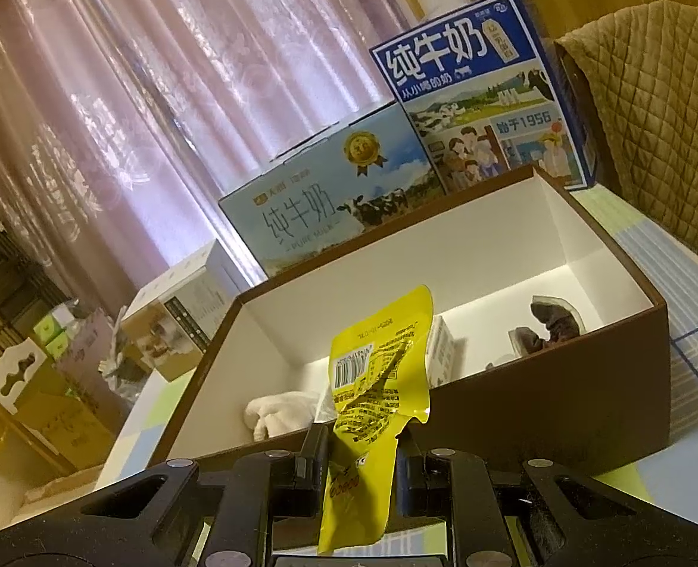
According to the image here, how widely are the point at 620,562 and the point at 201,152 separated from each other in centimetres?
164.2

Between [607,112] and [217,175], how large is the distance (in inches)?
51.62

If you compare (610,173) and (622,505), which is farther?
(610,173)

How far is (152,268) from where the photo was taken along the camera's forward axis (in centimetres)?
171.6

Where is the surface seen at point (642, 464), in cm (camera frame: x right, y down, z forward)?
(18.4, 10.9, 21.9)

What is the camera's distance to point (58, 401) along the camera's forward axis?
3.604ft

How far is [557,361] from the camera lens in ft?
0.620

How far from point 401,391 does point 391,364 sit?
1.3 cm

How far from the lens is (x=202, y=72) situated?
1378 millimetres

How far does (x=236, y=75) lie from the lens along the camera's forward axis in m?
1.392

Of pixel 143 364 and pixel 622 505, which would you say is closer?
pixel 622 505

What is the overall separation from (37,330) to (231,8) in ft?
4.308

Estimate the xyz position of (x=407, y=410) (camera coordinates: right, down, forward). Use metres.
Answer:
(0.016, 0.035, 0.118)

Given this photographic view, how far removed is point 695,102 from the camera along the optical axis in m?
0.529

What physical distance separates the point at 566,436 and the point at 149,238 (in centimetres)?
173.2

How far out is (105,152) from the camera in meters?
1.499

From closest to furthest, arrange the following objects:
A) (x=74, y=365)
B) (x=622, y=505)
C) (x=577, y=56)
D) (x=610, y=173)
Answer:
(x=622, y=505) < (x=577, y=56) < (x=610, y=173) < (x=74, y=365)

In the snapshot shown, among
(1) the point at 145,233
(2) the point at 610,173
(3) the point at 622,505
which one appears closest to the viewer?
(3) the point at 622,505

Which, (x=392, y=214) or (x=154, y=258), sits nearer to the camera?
(x=392, y=214)

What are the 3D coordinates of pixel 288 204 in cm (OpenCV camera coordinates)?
(-8.1, -10.6, 59.0)

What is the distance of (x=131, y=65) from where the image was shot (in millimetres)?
1347

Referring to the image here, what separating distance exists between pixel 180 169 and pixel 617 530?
1.672 metres

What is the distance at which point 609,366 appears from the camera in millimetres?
188
